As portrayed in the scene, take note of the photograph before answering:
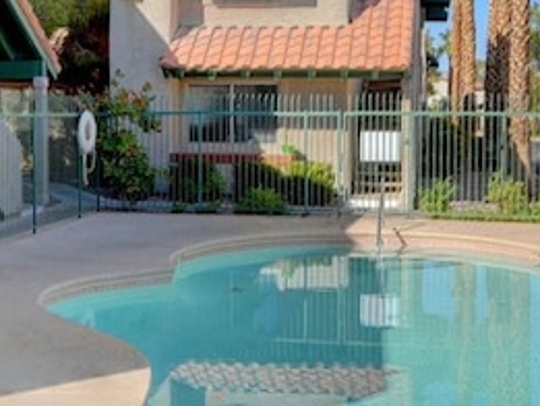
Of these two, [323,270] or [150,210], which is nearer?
[323,270]

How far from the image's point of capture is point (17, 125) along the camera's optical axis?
17.8m

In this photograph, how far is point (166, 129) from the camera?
20.5 metres

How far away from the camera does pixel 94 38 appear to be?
24.7 metres

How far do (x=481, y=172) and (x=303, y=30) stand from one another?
5503mm

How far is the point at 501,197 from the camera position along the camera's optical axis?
17.5 m

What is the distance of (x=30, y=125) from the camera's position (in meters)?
18.2

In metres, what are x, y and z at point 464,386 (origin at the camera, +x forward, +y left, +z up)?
(8.37, -1.88, -1.75)

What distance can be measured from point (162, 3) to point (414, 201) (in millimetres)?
7829

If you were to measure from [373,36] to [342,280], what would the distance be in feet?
27.5

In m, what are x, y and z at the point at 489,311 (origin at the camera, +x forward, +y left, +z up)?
(11.46, -2.93, -1.43)

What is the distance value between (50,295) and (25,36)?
27.0ft

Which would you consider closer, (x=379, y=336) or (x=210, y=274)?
(x=379, y=336)

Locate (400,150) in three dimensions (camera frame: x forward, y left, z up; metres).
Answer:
(18.45, -2.88, 1.19)

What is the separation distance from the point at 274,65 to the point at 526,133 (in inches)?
231

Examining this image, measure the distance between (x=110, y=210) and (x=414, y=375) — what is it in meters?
11.0

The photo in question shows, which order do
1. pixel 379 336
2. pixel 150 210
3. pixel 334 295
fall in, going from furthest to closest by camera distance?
pixel 150 210
pixel 334 295
pixel 379 336

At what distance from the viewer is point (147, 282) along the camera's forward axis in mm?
11768

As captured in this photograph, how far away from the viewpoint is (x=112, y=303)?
10923 millimetres

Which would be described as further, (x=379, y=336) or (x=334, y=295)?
(x=334, y=295)

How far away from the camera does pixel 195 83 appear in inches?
816

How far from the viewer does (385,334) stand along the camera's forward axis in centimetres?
1029

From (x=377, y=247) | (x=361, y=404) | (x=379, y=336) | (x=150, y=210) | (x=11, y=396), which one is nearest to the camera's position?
(x=11, y=396)
